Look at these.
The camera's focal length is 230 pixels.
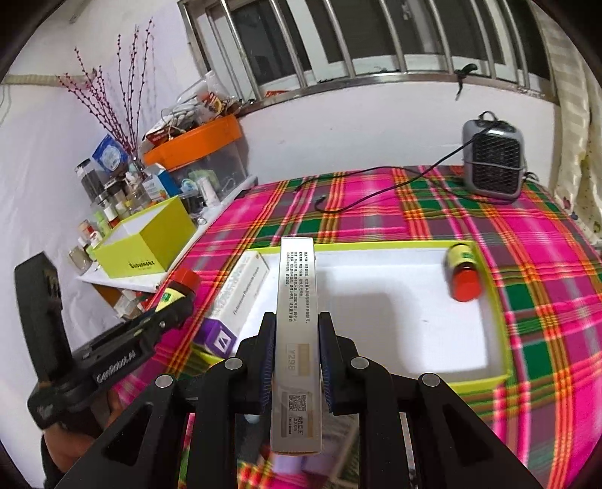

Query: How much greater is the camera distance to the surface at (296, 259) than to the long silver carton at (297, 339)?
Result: 3.5 centimetres
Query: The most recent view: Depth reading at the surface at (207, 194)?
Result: 55.8 centimetres
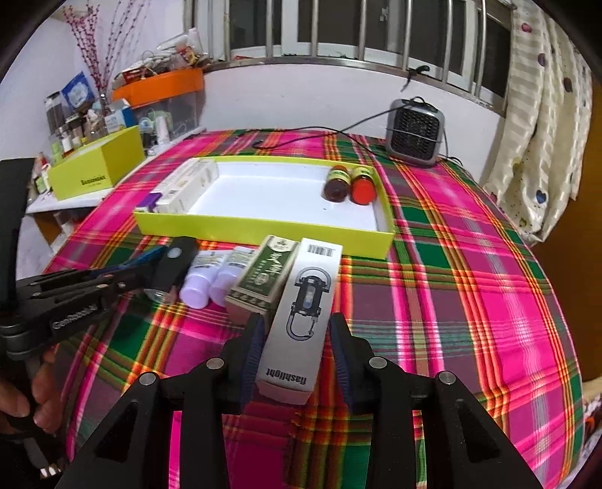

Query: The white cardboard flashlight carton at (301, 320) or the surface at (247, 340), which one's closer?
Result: The surface at (247, 340)
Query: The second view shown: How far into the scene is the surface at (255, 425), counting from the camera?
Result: 11.6 centimetres
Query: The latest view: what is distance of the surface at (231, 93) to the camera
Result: 60.1 centimetres
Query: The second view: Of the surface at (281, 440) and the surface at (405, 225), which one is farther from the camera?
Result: The surface at (405, 225)
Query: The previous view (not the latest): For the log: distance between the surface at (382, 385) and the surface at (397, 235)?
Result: 26.2 centimetres
